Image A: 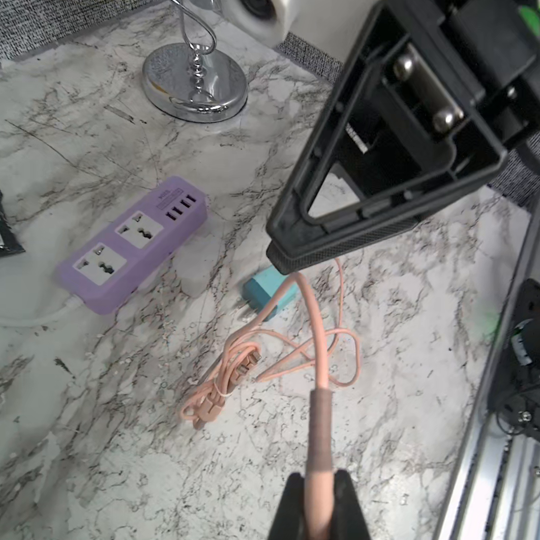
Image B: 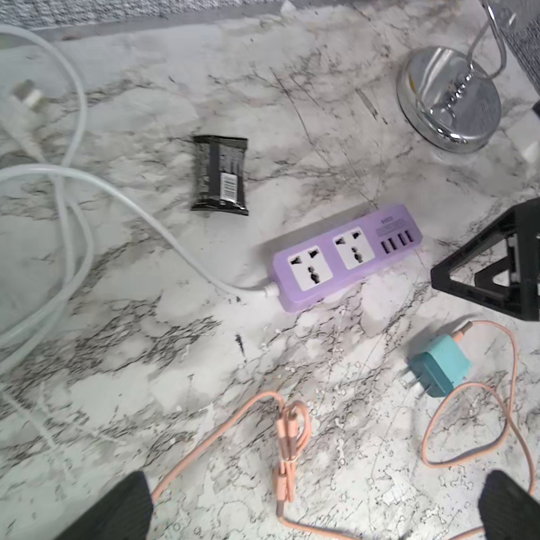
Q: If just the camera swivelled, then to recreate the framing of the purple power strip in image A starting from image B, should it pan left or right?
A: right
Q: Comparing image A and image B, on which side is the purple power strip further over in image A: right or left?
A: left
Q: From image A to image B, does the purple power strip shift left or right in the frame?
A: right
